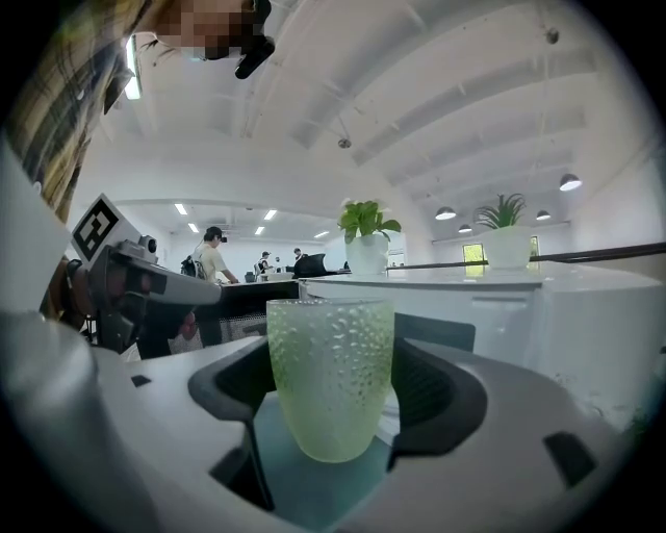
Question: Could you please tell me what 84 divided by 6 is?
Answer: 84 divided by 6 is 14.

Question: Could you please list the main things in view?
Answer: In view are a pale green cup, dark gripper jaws, potted plants, a white counter, hanging lamps, a black-and-white square marker and several people.

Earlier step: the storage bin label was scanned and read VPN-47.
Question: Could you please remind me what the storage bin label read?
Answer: It read VPN-47.

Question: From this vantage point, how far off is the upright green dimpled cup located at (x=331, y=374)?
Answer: 6 cm.

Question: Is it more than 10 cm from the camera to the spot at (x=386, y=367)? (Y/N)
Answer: N.

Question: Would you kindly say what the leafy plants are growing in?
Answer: The leafy plants are in white pots.

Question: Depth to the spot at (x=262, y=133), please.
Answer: 222 cm.

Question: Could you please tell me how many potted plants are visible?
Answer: There are two potted plants.

